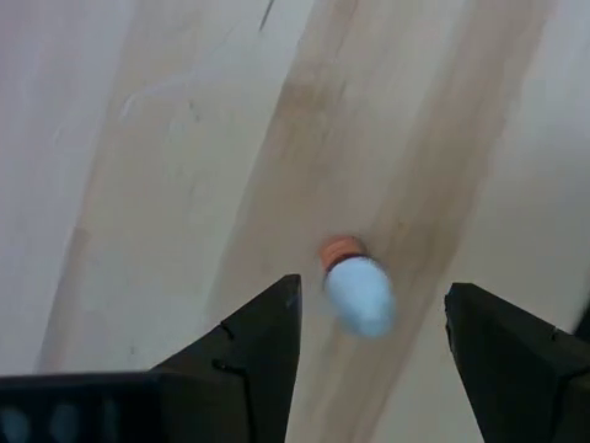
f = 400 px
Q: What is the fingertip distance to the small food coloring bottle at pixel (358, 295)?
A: 0.012m.
